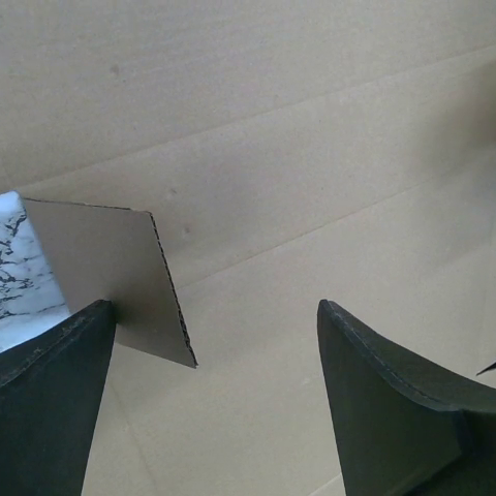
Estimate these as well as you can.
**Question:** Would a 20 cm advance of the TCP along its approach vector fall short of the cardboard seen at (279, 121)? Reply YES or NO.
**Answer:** NO

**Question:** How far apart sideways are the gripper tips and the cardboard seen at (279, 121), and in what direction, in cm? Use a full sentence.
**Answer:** For the fingers to line up with the cardboard seen at (279, 121), the hand should shift 2.5 cm to the right.

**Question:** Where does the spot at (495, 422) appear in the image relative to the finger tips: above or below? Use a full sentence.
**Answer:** The spot at (495, 422) appears below the finger tips in the image.

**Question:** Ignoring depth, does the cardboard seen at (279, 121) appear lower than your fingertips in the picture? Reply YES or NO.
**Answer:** NO.

